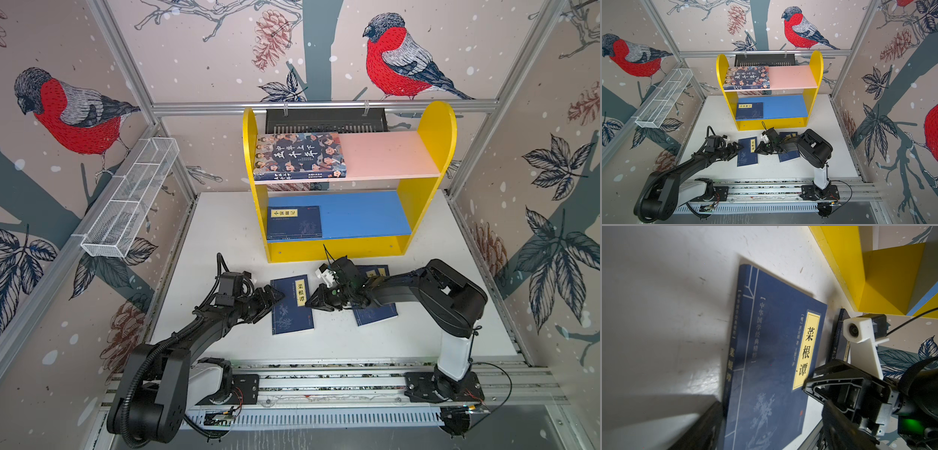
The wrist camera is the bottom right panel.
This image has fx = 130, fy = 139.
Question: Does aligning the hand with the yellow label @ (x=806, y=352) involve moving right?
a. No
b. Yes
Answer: b.

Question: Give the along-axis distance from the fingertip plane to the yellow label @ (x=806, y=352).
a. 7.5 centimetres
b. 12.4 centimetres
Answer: a.

